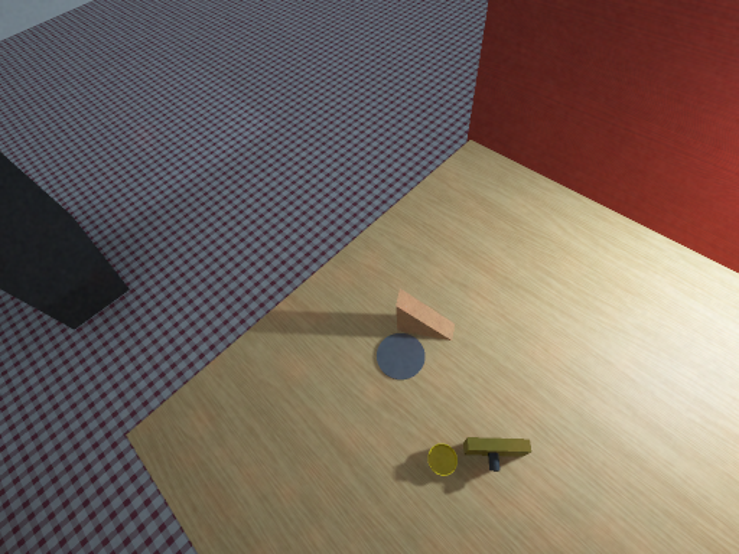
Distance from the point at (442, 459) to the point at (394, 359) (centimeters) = 20.8 cm
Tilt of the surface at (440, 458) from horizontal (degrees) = 0 deg
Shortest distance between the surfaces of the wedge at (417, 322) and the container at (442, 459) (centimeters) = 21.2 cm
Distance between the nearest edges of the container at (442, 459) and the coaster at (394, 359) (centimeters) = 13.6 cm
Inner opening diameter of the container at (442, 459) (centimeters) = 5.0 cm
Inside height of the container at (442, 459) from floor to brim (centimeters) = 1.6 cm
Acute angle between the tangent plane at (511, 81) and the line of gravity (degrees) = 0 deg
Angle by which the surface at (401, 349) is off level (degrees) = 0 deg
